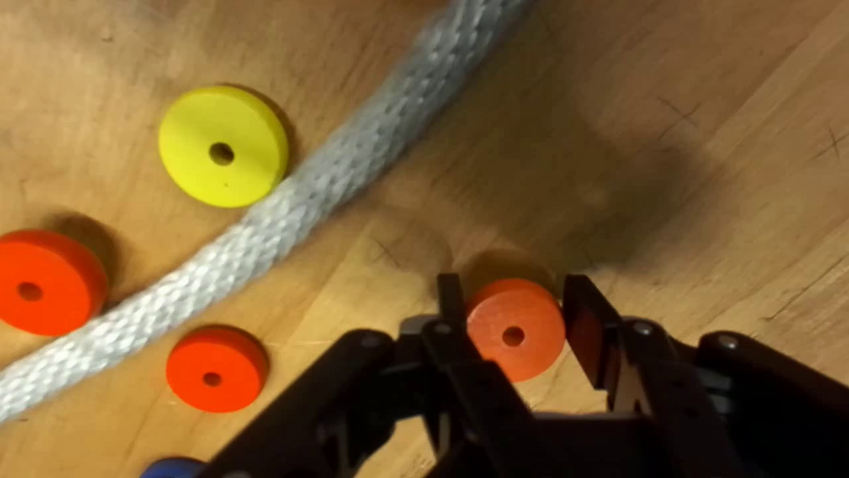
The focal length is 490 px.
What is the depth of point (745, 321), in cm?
19.0
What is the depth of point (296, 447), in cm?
8.5
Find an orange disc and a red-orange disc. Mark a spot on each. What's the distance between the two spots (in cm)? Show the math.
Orange disc: at (490, 329), depth ≈ 16.6 cm
Red-orange disc: at (50, 309), depth ≈ 15.8 cm
Offset in the image plane ≈ 14.4 cm
Depth offset = 16.6 - 15.8 = 0.8 cm
Distance = √(offset in the image plane² + depth offset²) = √(14.4² + 0.8²) = 14.4 cm
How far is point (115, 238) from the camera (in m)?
0.169
